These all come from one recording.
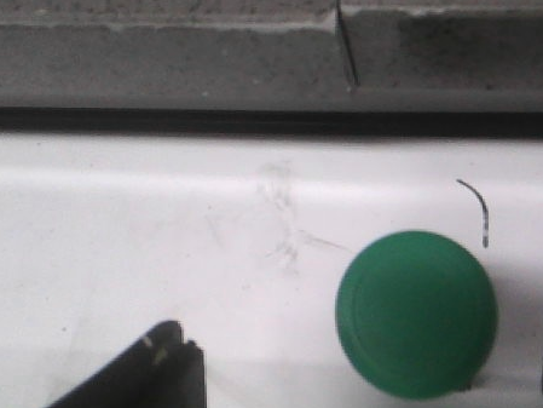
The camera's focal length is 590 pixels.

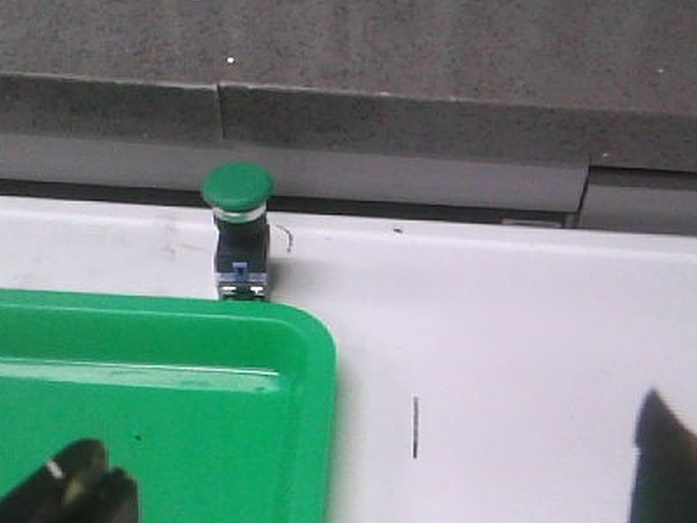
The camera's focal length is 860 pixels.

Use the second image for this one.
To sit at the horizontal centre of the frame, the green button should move right.
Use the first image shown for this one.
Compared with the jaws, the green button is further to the right in the image.
